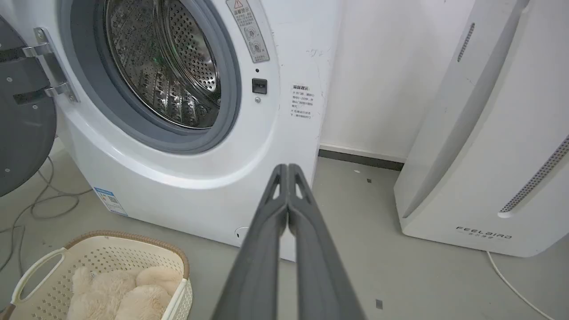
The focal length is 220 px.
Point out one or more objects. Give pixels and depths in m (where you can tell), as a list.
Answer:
- plush toy (119, 293): 0.429 m
- grey cable (39, 204)
- basket (39, 271)

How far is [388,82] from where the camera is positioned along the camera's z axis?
74.2 centimetres

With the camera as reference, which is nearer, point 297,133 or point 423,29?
point 297,133

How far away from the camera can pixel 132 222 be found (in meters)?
0.68

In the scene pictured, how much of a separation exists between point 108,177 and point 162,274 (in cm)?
28.6

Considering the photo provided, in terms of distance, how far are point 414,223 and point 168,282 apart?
0.67m

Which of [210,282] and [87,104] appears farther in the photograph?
[210,282]

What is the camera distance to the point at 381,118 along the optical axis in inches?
32.30

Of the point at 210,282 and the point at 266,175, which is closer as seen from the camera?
the point at 266,175

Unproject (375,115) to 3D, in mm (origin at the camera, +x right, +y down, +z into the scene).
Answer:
(350, -166, 821)

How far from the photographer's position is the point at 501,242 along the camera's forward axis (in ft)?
1.92

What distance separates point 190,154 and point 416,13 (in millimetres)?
729

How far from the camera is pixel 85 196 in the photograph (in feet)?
2.52

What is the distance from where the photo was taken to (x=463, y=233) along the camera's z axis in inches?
23.58

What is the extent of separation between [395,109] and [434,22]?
279mm

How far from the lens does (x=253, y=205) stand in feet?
1.55

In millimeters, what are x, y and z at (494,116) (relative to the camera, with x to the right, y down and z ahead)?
(403, -82, 399)

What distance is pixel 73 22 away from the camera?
1.137 feet
